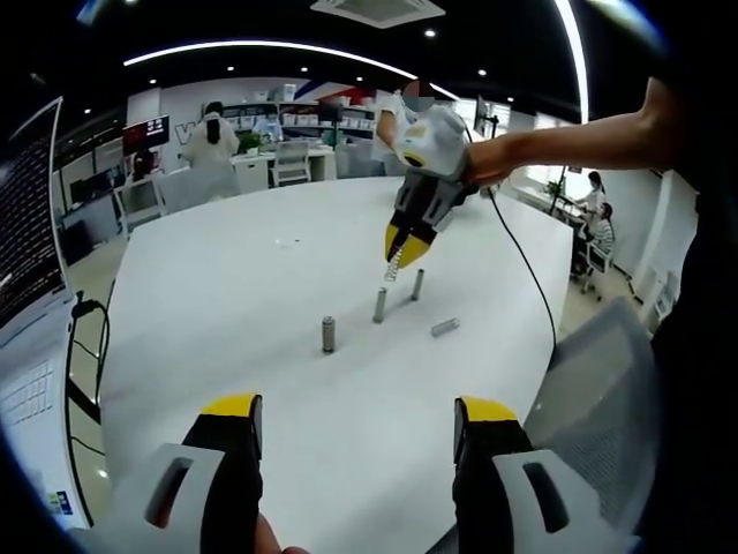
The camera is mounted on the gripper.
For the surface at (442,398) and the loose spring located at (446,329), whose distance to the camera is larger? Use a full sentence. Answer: Out of the surface at (442,398) and the loose spring located at (446,329), the one further from the camera is the loose spring located at (446,329).
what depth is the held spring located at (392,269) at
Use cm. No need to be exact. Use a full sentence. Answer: Measured from the camera, the held spring located at (392,269) is 32 cm away.
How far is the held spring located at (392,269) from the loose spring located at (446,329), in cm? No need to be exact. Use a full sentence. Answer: The real-world distance between the held spring located at (392,269) and the loose spring located at (446,329) is approximately 13 cm.
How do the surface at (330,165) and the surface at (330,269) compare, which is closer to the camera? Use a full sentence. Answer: Measured from the camera, the closer of the surface at (330,165) and the surface at (330,269) is the surface at (330,269).
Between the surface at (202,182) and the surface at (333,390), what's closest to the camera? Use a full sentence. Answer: Of the two, the surface at (202,182) and the surface at (333,390), the one nearest the camera is the surface at (333,390).
